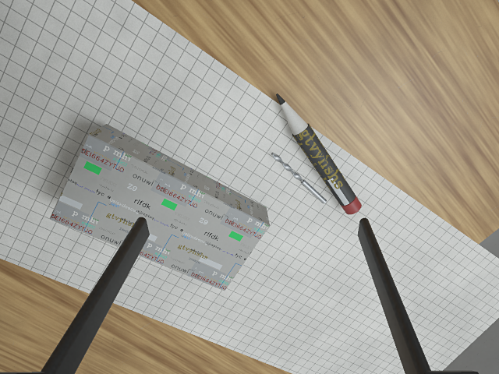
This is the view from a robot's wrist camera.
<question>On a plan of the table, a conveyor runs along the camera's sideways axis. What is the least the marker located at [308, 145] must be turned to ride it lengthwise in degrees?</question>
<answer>53</answer>
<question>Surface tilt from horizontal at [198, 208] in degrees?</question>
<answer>0</answer>
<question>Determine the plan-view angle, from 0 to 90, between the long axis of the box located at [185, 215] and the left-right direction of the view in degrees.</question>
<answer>31</answer>
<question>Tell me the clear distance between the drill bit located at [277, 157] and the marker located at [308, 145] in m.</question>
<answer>0.009</answer>
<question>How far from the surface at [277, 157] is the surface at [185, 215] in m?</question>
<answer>0.092</answer>
